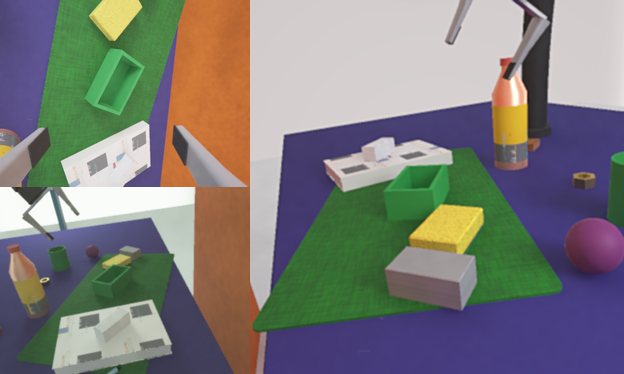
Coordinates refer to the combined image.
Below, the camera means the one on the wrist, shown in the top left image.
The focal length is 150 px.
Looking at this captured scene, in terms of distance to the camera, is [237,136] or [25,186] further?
[237,136]

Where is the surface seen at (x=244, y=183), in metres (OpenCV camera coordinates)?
(0.494, 0.370, 0.643)

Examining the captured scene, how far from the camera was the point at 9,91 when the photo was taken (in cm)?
25.6

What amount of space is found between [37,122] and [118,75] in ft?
0.643

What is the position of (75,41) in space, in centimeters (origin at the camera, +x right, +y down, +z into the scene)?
(-9.5, -10.0, 28.8)

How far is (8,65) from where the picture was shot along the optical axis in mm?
245

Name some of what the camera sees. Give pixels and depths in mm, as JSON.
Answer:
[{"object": "sponge", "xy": [115, 13], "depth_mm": 286}, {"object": "book", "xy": [106, 158], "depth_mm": 387}, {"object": "tray", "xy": [117, 82], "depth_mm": 367}]

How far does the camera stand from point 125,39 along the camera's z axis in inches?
13.68

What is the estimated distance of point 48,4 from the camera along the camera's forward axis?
0.821 ft

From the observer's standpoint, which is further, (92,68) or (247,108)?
(247,108)

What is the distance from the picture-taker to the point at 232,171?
678 mm

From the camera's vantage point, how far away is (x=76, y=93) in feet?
1.050

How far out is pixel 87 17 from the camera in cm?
28.7

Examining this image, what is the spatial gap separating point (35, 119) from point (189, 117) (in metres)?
0.724

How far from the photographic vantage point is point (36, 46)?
25.8cm

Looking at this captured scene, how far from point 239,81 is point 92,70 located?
56.7cm

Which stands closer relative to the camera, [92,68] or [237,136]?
[92,68]

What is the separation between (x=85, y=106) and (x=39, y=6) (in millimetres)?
203
